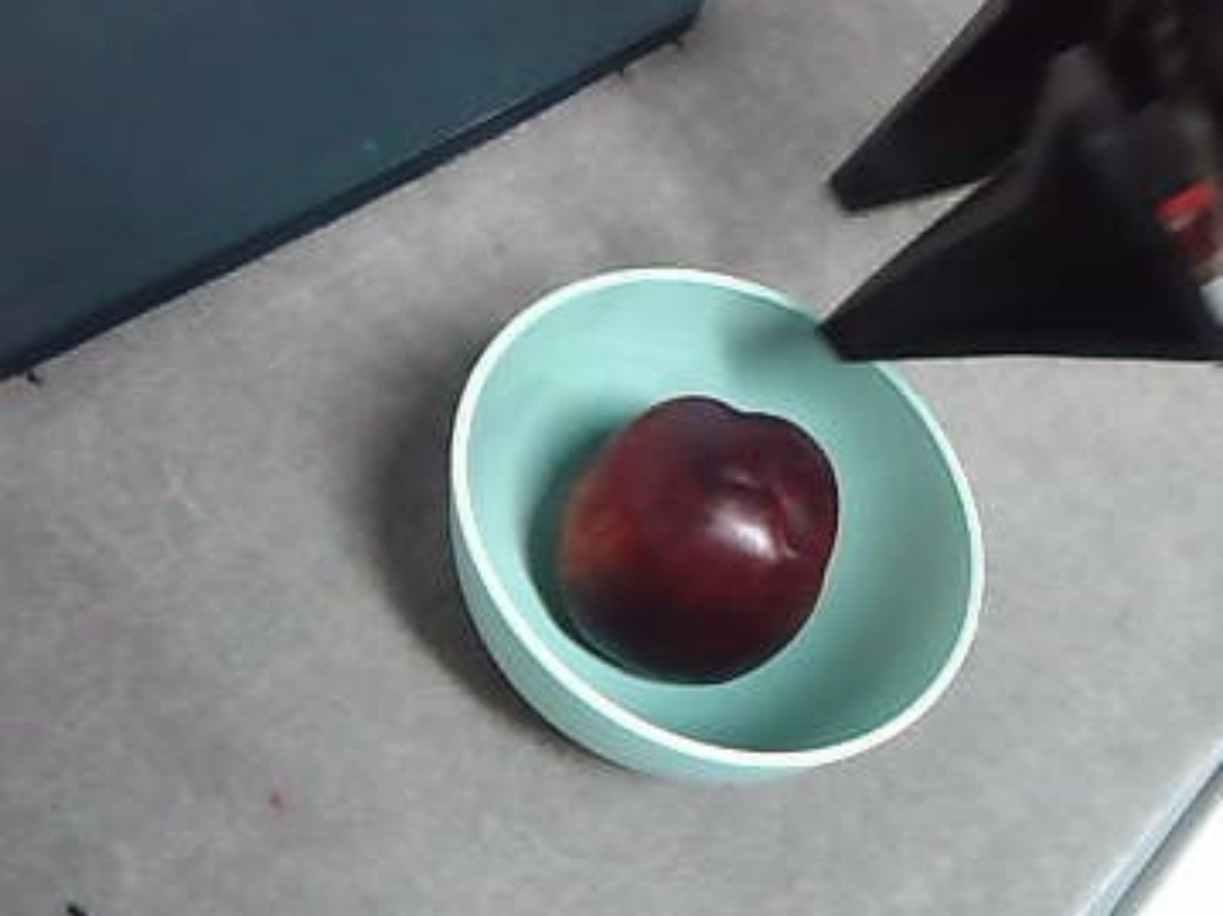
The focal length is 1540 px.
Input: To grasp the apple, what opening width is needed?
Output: 5.9 cm
